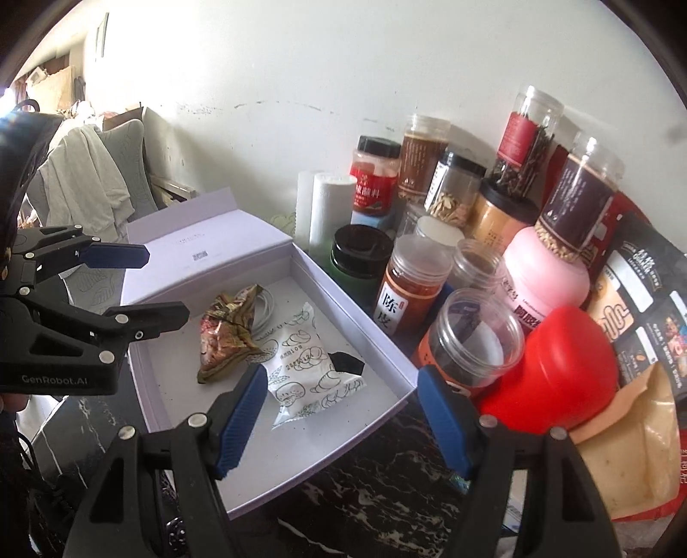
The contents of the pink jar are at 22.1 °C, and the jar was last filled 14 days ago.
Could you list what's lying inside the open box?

Crumpled shiny packet, white printed packet, coiled cable, small black item

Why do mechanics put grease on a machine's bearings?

Grease reduces friction and wear between the moving parts.

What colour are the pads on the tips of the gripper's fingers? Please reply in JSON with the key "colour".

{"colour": "blue"}

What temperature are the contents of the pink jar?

The contents of the pink jar are at 22.1 °C.

Work out how far the crumpled red-and-gold snack packet at [228, 330] is from the camera's viewpoint. In centimeters, please. Leave out the unit.

22.4

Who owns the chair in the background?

The photo doesn't show who owns the chair.

Taking 10 centimetres as the threshold, is the open pale lilac box at [343, 309] beyond it from the camera? Yes or no?

Yes.

